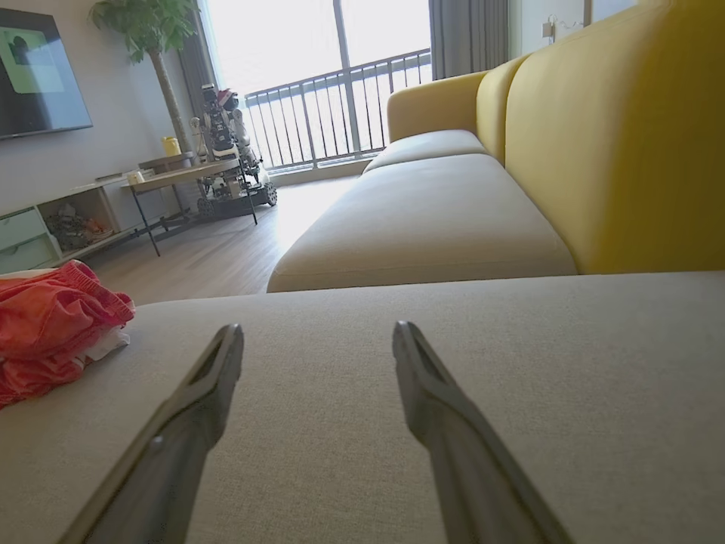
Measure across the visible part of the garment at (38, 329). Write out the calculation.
Real size: about 15.0 cm
Edge pixels: (15, 272), (61, 385)
Apparent size = sqrt((61 - 15)^2 + (385 - 272)^2) = 122 px
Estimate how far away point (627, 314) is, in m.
0.336
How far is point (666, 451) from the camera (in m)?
0.212
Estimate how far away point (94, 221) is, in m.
2.592
